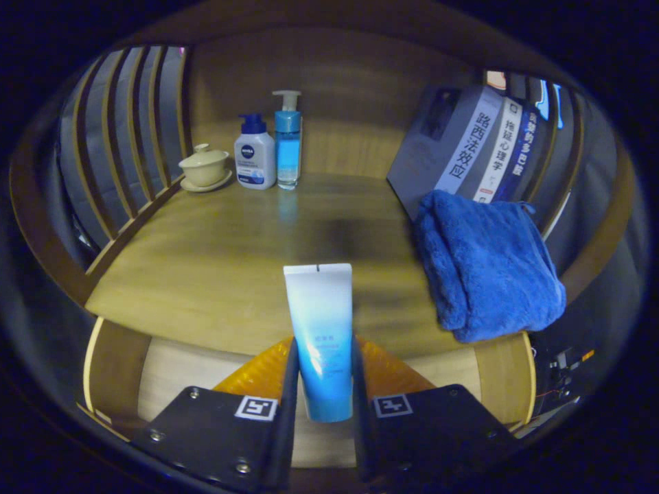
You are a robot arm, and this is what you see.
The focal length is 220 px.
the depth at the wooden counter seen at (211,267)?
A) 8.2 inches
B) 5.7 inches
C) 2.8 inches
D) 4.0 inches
A) 8.2 inches
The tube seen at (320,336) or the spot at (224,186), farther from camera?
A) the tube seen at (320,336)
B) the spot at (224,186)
B) the spot at (224,186)
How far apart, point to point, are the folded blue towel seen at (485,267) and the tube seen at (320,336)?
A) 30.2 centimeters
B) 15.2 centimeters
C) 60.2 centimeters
B) 15.2 centimeters
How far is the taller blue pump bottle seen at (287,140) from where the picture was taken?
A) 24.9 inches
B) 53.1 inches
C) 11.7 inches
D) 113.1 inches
C) 11.7 inches
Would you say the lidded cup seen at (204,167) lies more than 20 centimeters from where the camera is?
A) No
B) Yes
B) Yes
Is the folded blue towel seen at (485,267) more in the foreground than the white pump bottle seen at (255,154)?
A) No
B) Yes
B) Yes
